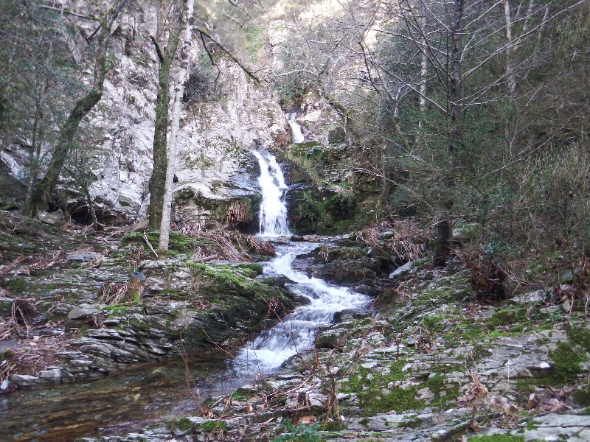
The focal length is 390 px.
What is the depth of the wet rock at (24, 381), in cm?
507.4
